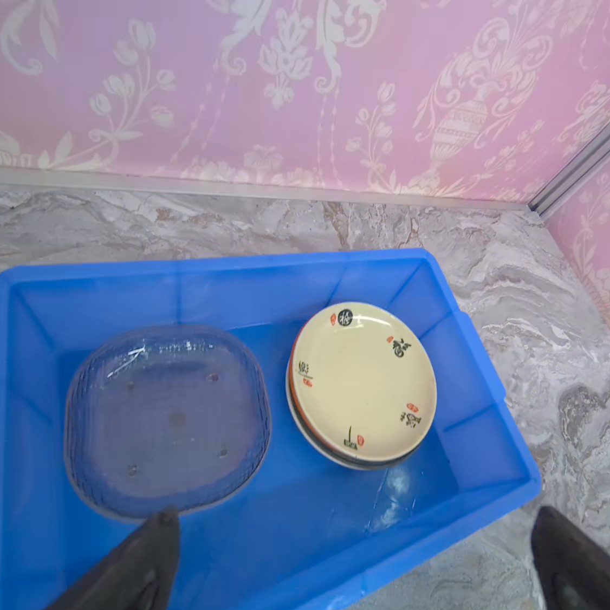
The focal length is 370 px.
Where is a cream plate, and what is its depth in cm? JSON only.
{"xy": [367, 376], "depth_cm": 37.1}
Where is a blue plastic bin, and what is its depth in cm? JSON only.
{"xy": [205, 265], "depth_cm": 28.5}
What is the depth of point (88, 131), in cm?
37.9
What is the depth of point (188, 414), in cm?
30.8
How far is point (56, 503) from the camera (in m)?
0.25
